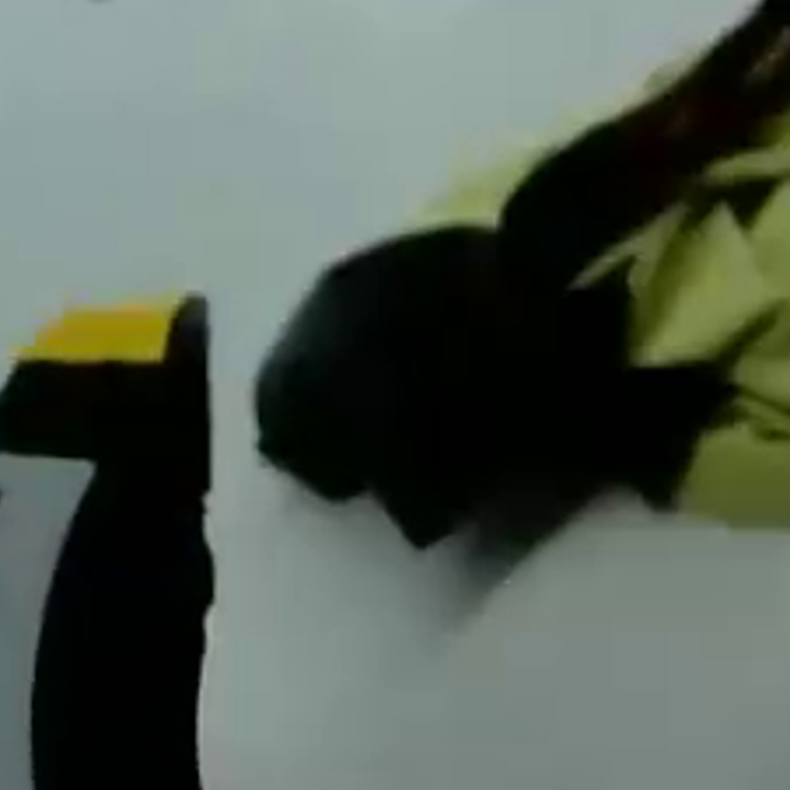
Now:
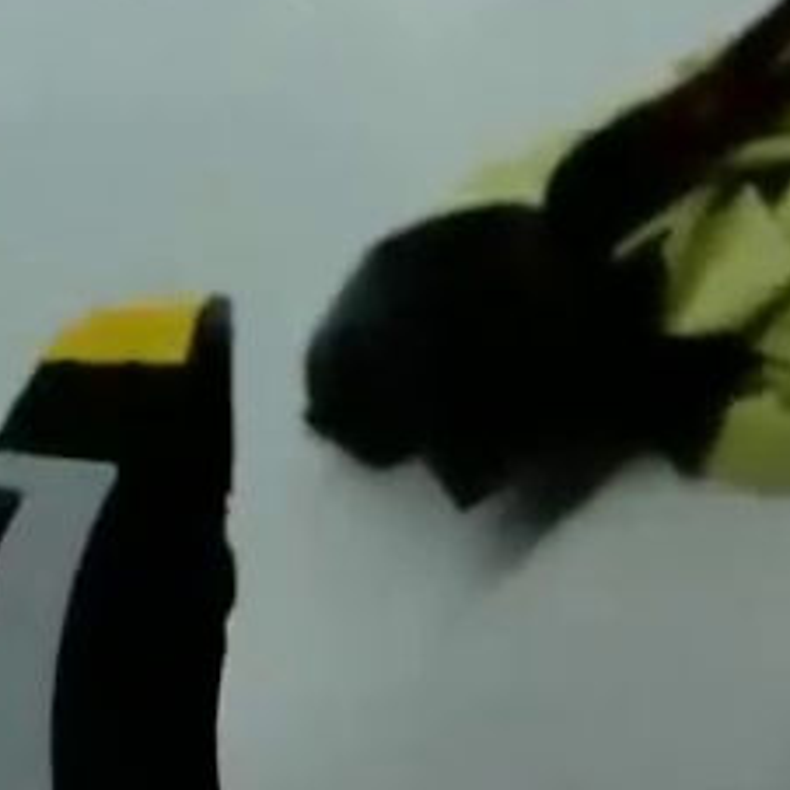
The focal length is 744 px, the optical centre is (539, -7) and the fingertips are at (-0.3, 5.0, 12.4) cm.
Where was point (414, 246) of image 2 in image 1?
[366, 273]
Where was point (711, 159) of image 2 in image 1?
[684, 176]
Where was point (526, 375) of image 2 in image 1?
[484, 407]
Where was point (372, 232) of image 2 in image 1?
[325, 258]
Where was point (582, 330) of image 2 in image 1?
[543, 361]
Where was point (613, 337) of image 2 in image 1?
[577, 368]
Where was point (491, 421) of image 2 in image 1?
[450, 456]
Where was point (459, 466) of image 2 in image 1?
[413, 507]
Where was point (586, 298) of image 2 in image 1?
[548, 328]
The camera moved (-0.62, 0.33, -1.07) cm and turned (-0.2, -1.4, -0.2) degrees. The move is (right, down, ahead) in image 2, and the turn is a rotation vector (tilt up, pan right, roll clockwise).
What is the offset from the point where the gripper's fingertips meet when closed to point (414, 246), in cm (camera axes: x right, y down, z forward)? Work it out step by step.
Same point in image 1: (366, 273)
Lens distortion: too large to triangulate
Depth by eye ≈ 21.2 cm
Right of the camera ≈ -3.8 cm
Down from the camera ≈ 7.6 cm
From the fingertips = (right, down, depth) − fingertips = (-3.8, 7.6, 21.2) − (-0.3, 5.0, 12.4) = (-3.5, 2.6, 8.8) cm
Would the fingertips close on that exact spot? no
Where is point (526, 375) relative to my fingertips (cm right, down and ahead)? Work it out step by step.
Same point in image 1: (484, 407)
Lens distortion: too large to triangulate
Depth by eye ≈ 18.6 cm
Right of the camera ≈ -0.4 cm
Down from the camera ≈ 10.5 cm
From the fingertips = (right, down, depth) − fingertips = (-0.4, 10.5, 18.6) − (-0.3, 5.0, 12.4) = (-0.1, 5.5, 6.2) cm
Would the fingertips close on that exact spot? no
